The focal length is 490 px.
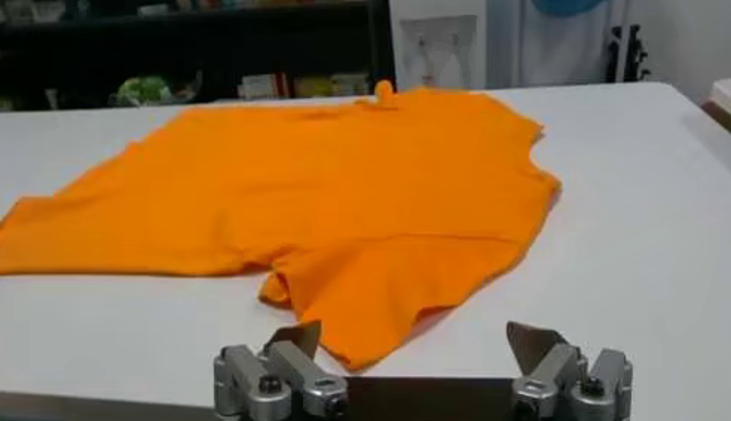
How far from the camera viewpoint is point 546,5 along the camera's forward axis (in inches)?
57.16

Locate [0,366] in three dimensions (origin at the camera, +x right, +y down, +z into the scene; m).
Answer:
(-0.241, 0.103, 0.332)

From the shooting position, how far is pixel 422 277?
34.9cm

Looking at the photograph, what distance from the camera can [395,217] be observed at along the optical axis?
43.4 cm

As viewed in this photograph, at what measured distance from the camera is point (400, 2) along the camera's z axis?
1.495 metres

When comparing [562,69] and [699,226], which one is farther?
[562,69]

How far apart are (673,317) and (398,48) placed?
1418 millimetres

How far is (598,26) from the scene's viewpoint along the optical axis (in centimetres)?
175.6

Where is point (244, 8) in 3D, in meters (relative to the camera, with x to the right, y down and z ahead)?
(-0.420, -0.704, 1.724)

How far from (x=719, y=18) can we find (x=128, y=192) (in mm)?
2000

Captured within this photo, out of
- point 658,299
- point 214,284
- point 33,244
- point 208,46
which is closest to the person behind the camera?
point 658,299

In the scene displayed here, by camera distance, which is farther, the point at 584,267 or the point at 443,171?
the point at 443,171

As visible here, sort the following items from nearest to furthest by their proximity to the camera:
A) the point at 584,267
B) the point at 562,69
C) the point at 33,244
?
the point at 584,267
the point at 33,244
the point at 562,69

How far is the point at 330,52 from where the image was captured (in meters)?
1.970

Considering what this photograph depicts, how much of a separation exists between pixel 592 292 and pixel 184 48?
2119 mm

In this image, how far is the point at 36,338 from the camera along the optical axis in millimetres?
352

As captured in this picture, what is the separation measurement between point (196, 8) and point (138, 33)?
32.3cm

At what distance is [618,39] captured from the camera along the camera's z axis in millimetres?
1618

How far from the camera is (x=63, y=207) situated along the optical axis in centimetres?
53.1

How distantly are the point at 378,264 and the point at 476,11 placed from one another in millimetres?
1328

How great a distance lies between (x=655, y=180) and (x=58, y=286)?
0.529 meters

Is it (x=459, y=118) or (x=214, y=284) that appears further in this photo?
(x=459, y=118)

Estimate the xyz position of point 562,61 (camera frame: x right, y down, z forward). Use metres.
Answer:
(0.762, -0.574, 1.840)
